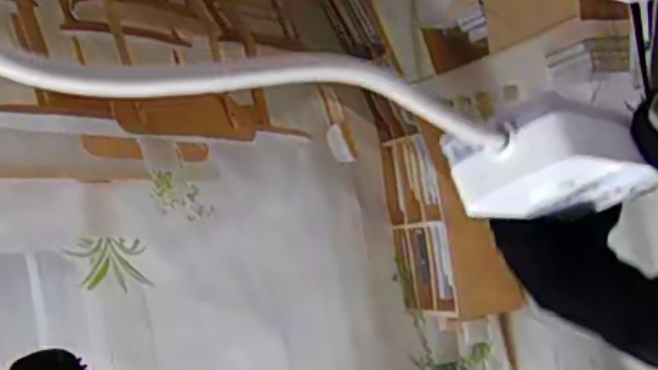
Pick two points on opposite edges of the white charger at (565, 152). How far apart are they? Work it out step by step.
Physical size ≈ 7.1 cm
Edge pixels: (458, 193), (629, 129)
Size in pixels = sqrt((629 - 458)^2 + (193 - 129)^2) = 183 px
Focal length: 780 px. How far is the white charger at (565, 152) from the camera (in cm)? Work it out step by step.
Depth = focal length * physical size / size in pixels = 780 * 7.1 / 183 = 30.3 cm
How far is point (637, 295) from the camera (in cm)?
32.5
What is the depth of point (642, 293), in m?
0.32
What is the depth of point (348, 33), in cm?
109.6
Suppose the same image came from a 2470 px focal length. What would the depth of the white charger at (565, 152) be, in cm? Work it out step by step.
Depth = focal length * physical size / size in pixels = 2470 * 7.1 / 183 = 95.8 cm
